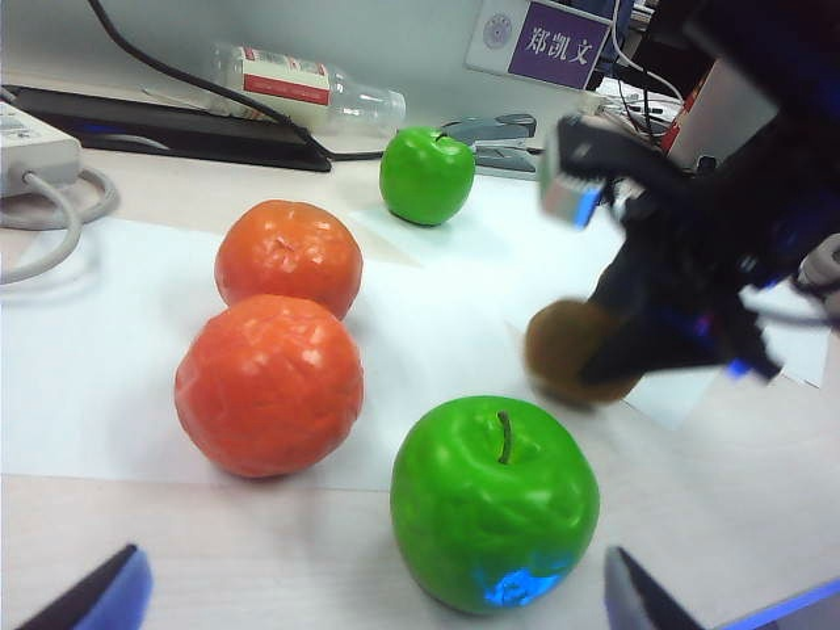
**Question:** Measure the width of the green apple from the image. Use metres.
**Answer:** 0.079

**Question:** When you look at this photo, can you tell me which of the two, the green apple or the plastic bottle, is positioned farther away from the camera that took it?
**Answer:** plastic bottle

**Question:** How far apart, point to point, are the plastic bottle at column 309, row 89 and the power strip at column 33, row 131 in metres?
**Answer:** 0.271

